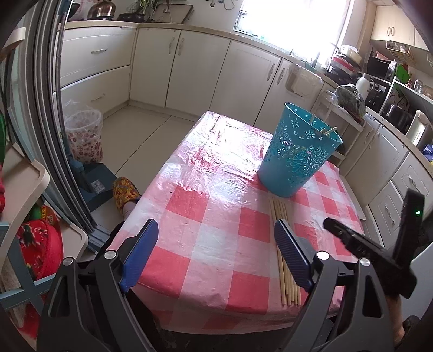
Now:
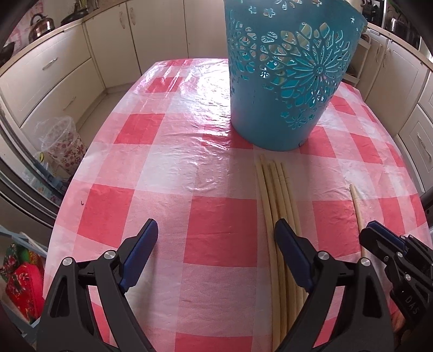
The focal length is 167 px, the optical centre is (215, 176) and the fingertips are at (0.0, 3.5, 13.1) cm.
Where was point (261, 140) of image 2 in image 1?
[274, 188]
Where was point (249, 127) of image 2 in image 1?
[270, 181]
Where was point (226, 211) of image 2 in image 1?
[256, 217]
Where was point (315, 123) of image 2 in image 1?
[301, 186]
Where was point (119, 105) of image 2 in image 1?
[189, 137]
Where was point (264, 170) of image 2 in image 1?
[274, 203]
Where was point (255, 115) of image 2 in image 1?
[276, 176]
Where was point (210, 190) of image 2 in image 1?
[249, 205]
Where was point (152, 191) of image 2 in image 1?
[220, 198]
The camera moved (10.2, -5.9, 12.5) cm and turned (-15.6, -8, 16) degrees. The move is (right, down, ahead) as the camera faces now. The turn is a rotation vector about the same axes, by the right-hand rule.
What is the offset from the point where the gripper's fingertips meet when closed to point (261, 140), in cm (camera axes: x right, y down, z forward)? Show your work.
Match in image 1: (274, 188)
Lens distortion: small
Without the rotation = (274, 188) rotated by (15.6, 8, -16) degrees = (299, 120)
Disparity in x = 299 - 261 = 38 px
Pixels from centre = 299 - 215 = 84 px
Depth = (focal length × move right - pixels from centre × move ahead) / disparity = (167 × 10.2 - 84 × 12.5) / 38 = (1703.4 - 1050) / 38 = 653.4 / 38 = 17.2 cm
Right of the camera ≈ 5.0 cm
Down from the camera ≈ -3.8 cm
From the fingertips = (right, down, depth) - fingertips = (5.0, -3.8, 17.2) - (0.0, 3.5, 13.1) = (5.0, -7.3, 4.1) cm
Between the fingers? no
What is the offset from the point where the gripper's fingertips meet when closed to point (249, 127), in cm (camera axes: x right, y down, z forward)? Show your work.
Match in image 1: (270, 181)
Lens distortion: too large to triangulate
Depth ≈ 15.9 cm
Right of the camera ≈ 3.4 cm
Down from the camera ≈ -4.9 cm
From the fingertips = (right, down, depth) - fingertips = (3.4, -4.9, 15.9) - (0.0, 3.5, 13.1) = (3.4, -8.4, 2.8) cm
Between the fingers? no
